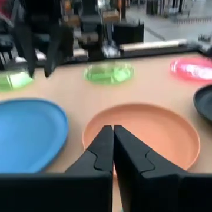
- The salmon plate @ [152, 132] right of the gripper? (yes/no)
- yes
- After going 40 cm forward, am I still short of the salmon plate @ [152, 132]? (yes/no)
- no
